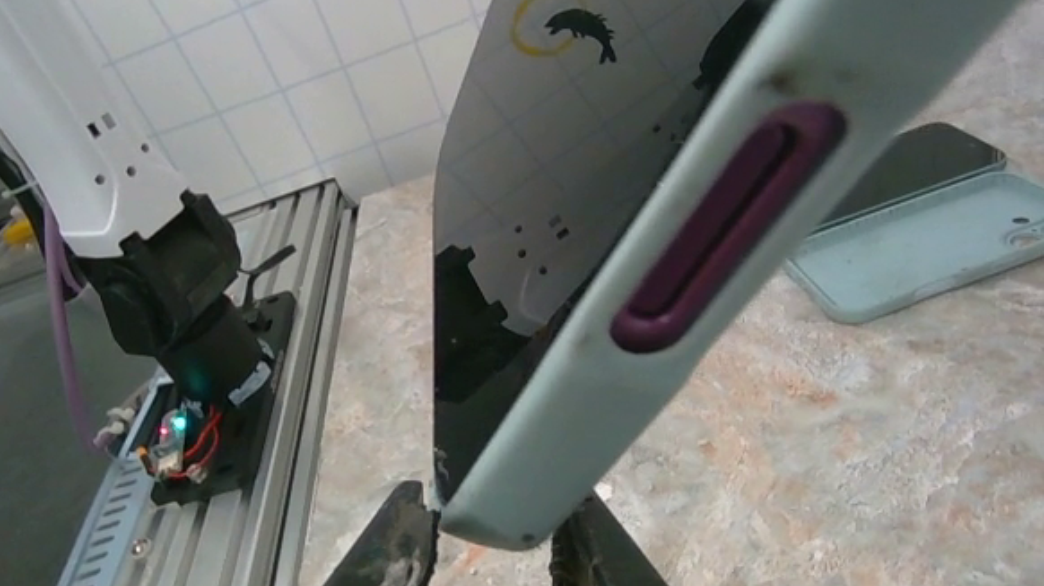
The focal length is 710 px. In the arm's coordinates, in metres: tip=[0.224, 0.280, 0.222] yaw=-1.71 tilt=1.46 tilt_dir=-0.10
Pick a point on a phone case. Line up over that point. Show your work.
Phone case: pixel (922, 248)
Where the gripper would land: below the image
Error right in the image ≈ 0.200 m
Error up in the image ≈ 0.286 m
Image right, in the arm's axes = (cos(yaw), sin(yaw)) = (cos(-1.71), sin(-1.71)) = (-0.139, -0.990)
Image up, in the arm's axes = (-sin(yaw), cos(yaw)) = (0.990, -0.139)
Move = error right × image right + error up × image up = 0.200 × (-0.139, -0.990) + 0.286 × (0.990, -0.139) = (0.255, -0.238) m
New position = tip + move = (0.224, 0.280) + (0.255, -0.238) = (0.479, 0.042) m
Distance to move = √(0.255² + (-0.238)²) = 0.349 m
Lined up already (within 0.02 m)? 0.349 ≥ 0.02, so no
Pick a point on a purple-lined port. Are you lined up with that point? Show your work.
Purple-lined port: pixel (786, 149)
Where the gripper would land: below the image
Error right in the image ≈ 0.035 m
Error up in the image ≈ -0.025 m (measured in the arm's xy plane; from this camera angle, the point appears above the landing spot)
Image right, in the arm's axes = (cos(yaw), sin(yaw)) = (cos(-1.71), sin(-1.71)) = (-0.139, -0.990)
Image up, in the arm's axes = (-sin(yaw), cos(yaw)) = (0.990, -0.139)
Move = error right × image right + error up × image up = 0.035 × (-0.139, -0.990) + (-0.025) × (0.990, -0.139) = (-0.030, -0.031) m
New position = tip + move = (0.224, 0.280) + (-0.030, -0.031) = (0.194, 0.249) m
Distance to move = √((-0.030)² + (-0.031)²) = 0.043 m
Lined up (within 0.02 m)? 0.043 ≥ 0.02, so no
